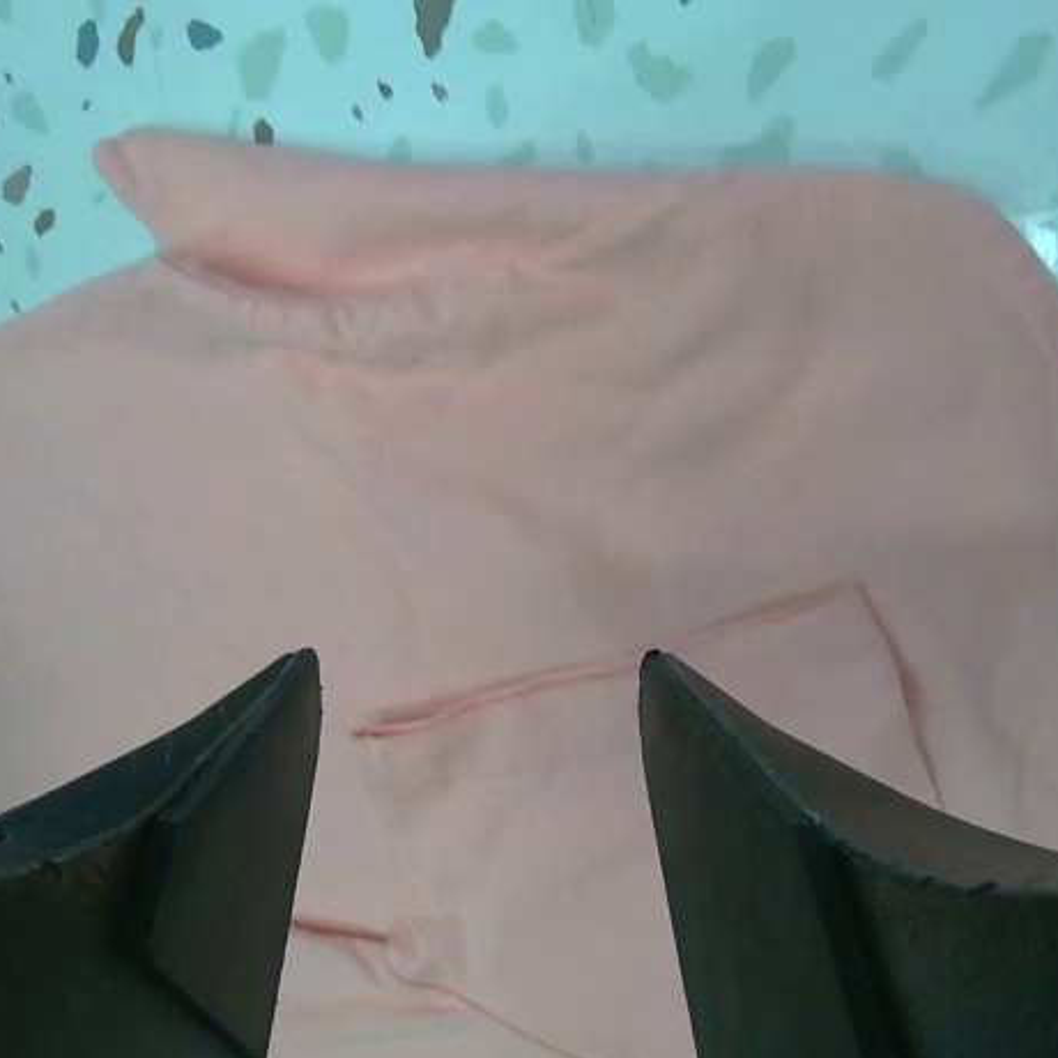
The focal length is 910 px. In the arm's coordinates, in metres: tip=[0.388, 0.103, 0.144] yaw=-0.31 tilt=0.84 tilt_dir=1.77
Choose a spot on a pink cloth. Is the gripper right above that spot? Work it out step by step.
Pink cloth: pixel (484, 435)
Where the gripper would land: (695, 561)
Offset right in the image ≈ -0.068 m
Offset up in the image ≈ 0.036 m
Image right, in the arm's axes = (cos(yaw), sin(yaw)) = (cos(-0.31), sin(-0.31)) = (0.952, -0.305)
Image up, in the arm's axes = (-sin(yaw), cos(yaw)) = (0.305, 0.952)
Move = offset right · image right + offset up · image up = -0.068 · (0.952, -0.305) + 0.036 · (0.305, 0.952) = (-0.054, 0.055) m
New position = tip + move = (0.388, 0.103) + (-0.054, 0.055) = (0.334, 0.158) m
Distance to move = √((-0.054)² + 0.055²) = 0.077 m
Lined up (within 0.02 m)? 0.077 ≥ 0.02, so no
